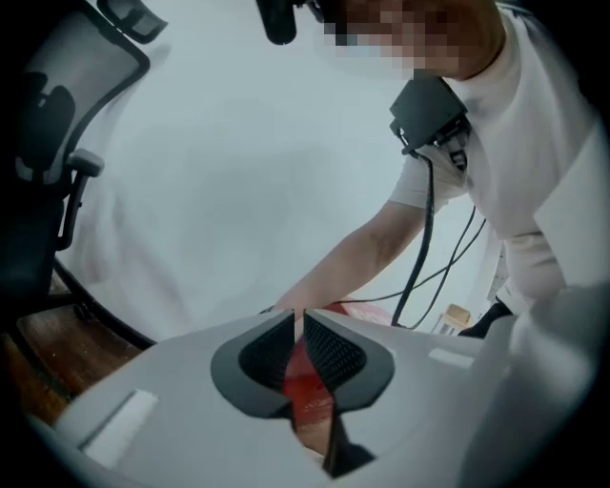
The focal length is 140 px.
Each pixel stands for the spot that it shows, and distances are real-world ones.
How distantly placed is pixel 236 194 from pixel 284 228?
0.150 m

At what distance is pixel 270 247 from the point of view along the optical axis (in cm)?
38.1

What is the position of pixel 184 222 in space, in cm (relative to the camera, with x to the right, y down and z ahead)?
(-30.2, -5.1, 29.9)

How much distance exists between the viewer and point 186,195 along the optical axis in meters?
0.290

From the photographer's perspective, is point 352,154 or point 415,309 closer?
point 352,154

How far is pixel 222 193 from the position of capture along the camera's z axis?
31.9 cm

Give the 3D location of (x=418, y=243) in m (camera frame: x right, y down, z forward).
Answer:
(0.533, 0.004, 0.568)

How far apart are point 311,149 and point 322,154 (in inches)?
1.50

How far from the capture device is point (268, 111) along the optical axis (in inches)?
12.21

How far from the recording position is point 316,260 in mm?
435

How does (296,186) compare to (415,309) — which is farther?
(415,309)

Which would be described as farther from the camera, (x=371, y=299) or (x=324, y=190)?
(x=371, y=299)

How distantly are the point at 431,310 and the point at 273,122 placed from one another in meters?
1.292

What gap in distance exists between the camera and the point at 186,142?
0.856 feet

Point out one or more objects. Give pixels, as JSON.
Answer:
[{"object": "office chair", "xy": [43, 143]}, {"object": "red box", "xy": [305, 378]}]

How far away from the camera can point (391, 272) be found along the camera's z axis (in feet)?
1.806

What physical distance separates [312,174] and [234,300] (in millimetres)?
421

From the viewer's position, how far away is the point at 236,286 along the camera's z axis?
368mm
